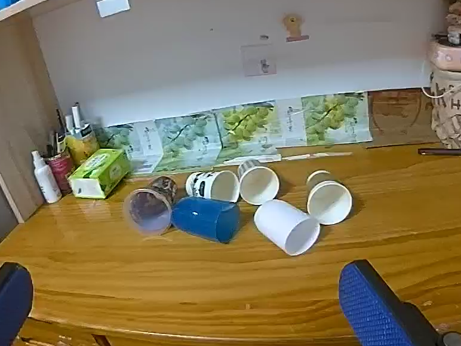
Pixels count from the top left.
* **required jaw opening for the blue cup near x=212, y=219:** 6.3 centimeters.
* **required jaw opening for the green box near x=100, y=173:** 9.4 centimeters.
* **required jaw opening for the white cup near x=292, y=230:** 5.8 centimeters.
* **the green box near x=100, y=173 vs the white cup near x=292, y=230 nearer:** The white cup.
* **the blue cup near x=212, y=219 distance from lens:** 55.5 centimeters.
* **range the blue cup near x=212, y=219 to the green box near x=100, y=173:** 33.6 centimeters.
